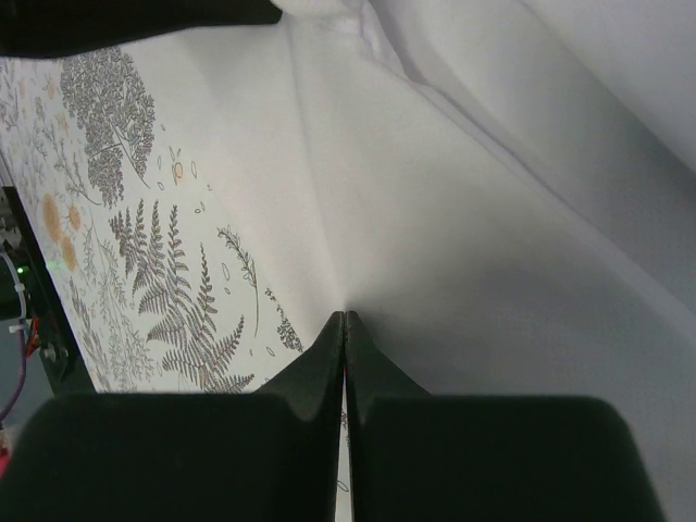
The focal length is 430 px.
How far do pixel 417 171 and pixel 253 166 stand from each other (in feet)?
0.252

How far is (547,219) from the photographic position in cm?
10.5

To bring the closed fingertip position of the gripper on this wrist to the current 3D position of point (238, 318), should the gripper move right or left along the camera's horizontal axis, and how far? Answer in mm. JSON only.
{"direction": "left", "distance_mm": 50}

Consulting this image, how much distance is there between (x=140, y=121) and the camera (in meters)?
0.229

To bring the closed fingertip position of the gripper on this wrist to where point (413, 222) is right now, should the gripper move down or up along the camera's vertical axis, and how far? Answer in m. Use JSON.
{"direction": "up", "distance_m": 0.032}

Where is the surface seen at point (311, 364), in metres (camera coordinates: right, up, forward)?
(-0.008, -0.022, 0.096)

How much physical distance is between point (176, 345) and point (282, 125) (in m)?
0.150

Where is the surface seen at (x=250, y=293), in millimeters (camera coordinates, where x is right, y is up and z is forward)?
(-43, -12, 190)

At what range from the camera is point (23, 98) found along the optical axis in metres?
0.351

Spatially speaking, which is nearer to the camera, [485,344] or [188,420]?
[188,420]

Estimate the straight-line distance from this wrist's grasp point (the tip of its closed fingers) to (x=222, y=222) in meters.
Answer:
0.082

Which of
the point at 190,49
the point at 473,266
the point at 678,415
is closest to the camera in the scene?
the point at 678,415

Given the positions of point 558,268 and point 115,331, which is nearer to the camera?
point 558,268

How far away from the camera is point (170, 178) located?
21.9 cm

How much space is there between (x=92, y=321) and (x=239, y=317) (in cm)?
19.8

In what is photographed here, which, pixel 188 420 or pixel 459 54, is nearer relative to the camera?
pixel 188 420

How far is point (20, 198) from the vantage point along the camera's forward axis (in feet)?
1.342

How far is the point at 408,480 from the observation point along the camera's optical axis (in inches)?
1.18

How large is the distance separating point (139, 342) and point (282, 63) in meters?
0.208

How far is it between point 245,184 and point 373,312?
80 mm

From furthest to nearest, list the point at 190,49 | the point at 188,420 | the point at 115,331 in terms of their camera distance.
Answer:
1. the point at 115,331
2. the point at 190,49
3. the point at 188,420

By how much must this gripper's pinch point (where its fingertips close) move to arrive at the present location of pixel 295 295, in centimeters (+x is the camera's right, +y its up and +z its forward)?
(-2.0, 0.7, 2.1)

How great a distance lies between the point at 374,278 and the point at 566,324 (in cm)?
6.0

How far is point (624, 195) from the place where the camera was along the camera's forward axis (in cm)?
9.4

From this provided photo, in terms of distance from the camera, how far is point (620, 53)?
90mm

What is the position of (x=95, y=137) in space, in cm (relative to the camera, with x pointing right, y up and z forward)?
(-16.2, 8.2, 27.0)

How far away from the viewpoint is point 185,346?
0.239 metres
